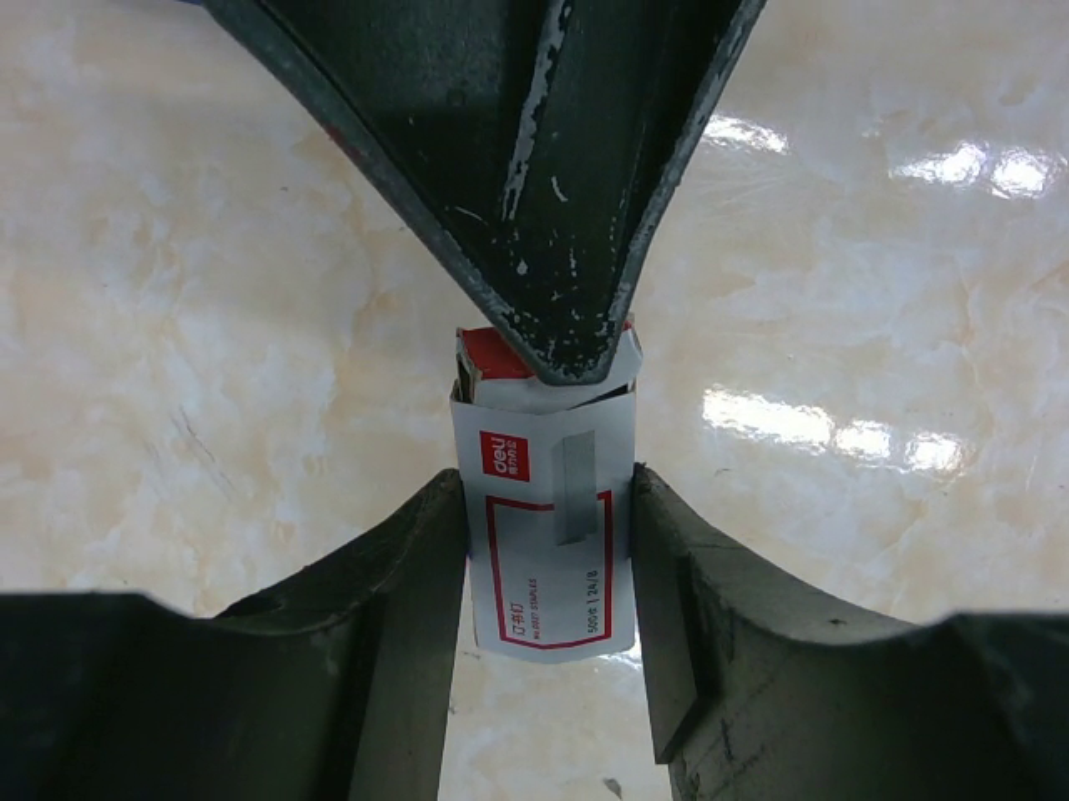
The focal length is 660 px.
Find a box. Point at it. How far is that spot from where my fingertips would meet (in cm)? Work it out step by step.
Where the fingertips would meet: at (547, 485), depth ≈ 14.9 cm
Box: at (543, 451), depth ≈ 12.5 cm
Forward = object depth - fingertip depth = 12.5 - 14.9 = -2.4 cm
Right of the fingertips ≈ -0.1 cm
Down from the fingertips ≈ -1.0 cm
Distance = √(forward² + right² + down²) = √((-2.4)² + (-0.1)² + (-1.0)²) = 2.6 cm
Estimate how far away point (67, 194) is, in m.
0.232
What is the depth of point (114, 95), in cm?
22.5
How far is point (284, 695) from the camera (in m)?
0.052
